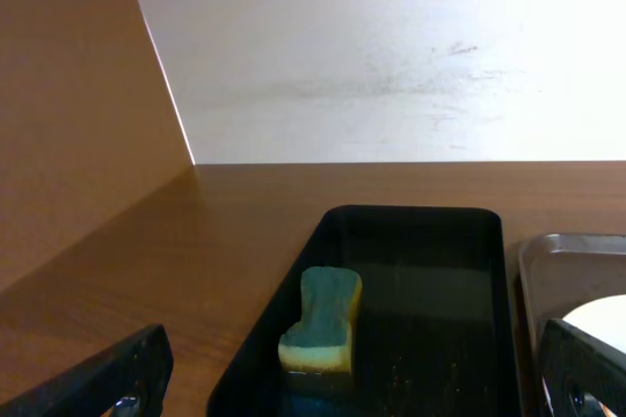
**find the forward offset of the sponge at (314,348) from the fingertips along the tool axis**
About 13.1 cm

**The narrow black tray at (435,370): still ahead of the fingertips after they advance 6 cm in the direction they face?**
Yes

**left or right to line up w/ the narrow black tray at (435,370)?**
Right

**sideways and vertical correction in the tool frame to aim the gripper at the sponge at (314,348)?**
3.1 cm left / 14.0 cm down

